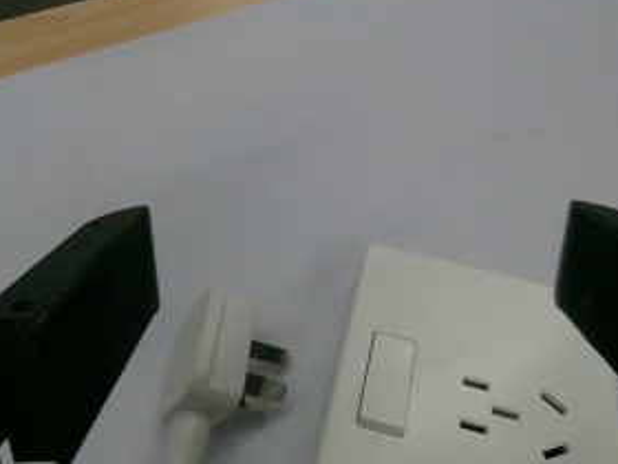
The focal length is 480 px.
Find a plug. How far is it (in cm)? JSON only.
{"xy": [210, 385], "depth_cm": 13.5}
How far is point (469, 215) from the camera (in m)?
0.217
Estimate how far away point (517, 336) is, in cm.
15.6
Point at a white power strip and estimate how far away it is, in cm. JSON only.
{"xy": [477, 383], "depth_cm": 14.7}
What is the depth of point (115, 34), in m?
0.325
